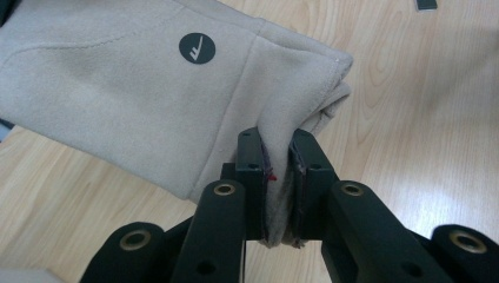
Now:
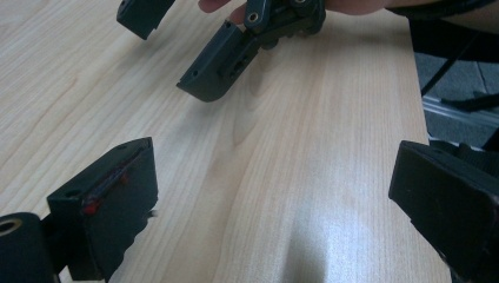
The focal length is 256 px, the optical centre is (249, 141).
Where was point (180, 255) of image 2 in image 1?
hidden
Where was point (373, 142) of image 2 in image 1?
[461, 140]
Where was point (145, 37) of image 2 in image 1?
moved
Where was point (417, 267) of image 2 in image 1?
[483, 222]
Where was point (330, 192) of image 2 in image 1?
[424, 175]
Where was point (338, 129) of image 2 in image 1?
[433, 130]
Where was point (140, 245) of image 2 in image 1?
hidden
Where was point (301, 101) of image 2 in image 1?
[405, 110]
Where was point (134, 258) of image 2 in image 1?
hidden
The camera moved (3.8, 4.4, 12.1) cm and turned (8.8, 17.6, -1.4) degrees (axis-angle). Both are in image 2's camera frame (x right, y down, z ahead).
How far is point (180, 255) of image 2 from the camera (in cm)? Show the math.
Match in image 1: hidden, so can't triangulate
Depth by eye ~ 12.5 cm
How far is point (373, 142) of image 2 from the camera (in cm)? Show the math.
Match in image 1: (461, 140)
Lens distortion: small
Corrected for the turn = (461, 140) rotated by (-8.8, -17.6, 1.4) degrees = (354, 180)
Disparity in y = 180 - 142 = 38 px
Pixels from centre = 180 - 141 = 39 px
Depth = (focal length * move down - pixels from centre * move ahead) / disparity = (256 * 4.4 - 39 * 12.1) / 38 = (1126.4 - 471.9) / 38 = 654.5 / 38 = 17.2 cm
